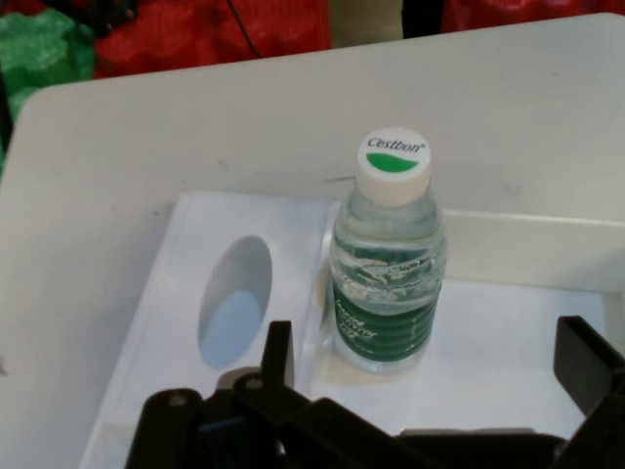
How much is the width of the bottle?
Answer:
2.2 in wide.
